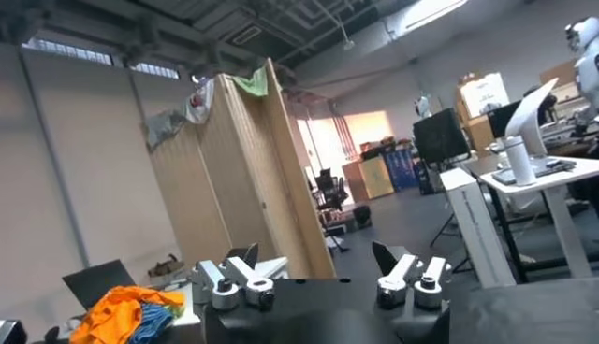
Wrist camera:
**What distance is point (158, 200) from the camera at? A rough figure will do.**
~411 centimetres

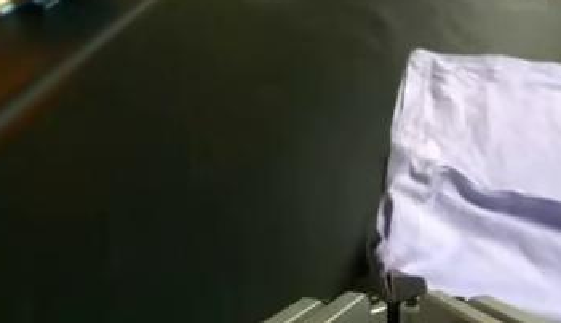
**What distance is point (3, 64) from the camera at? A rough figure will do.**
~50 centimetres

